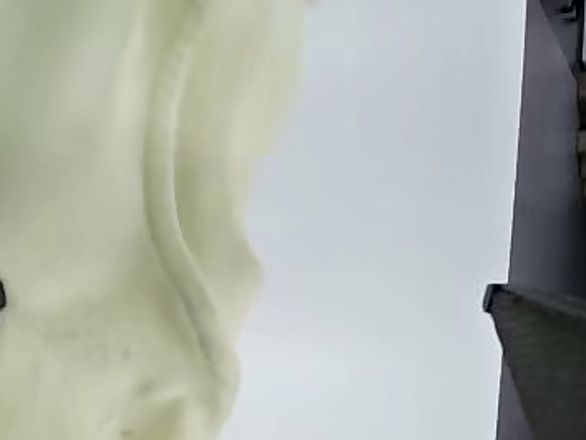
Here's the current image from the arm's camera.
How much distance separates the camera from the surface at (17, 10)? Roughly 89 mm.
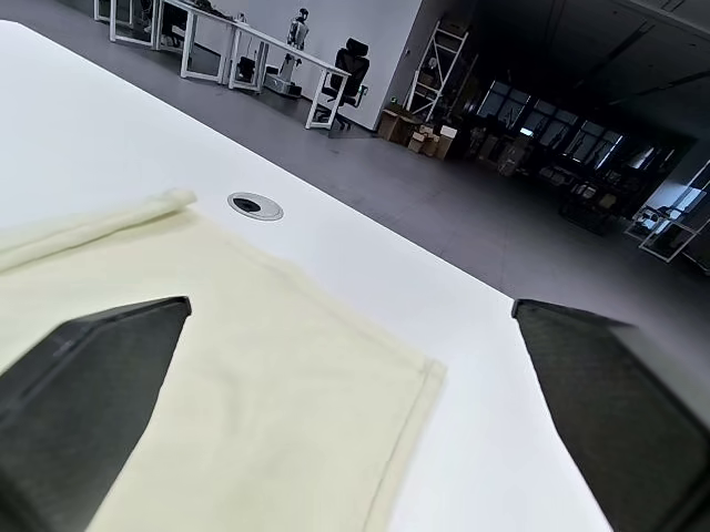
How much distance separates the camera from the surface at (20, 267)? Roughly 199 mm.
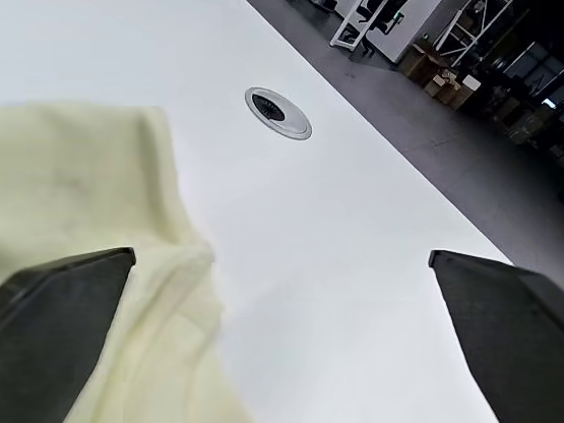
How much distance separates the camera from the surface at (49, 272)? Roughly 64 mm.
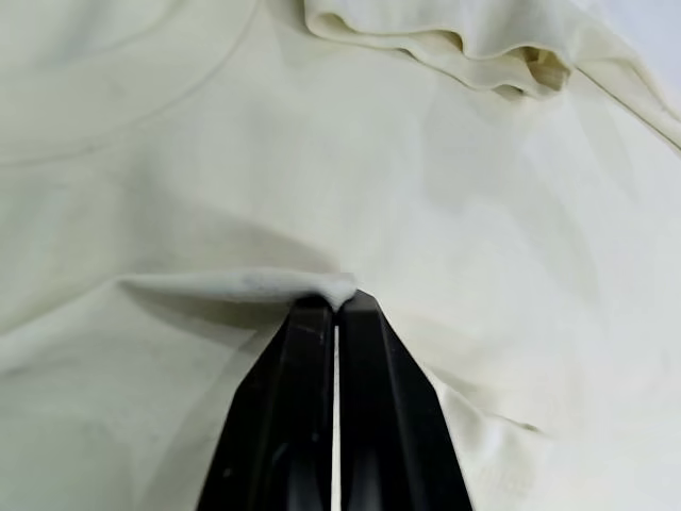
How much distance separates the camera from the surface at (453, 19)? Roughly 123 mm.
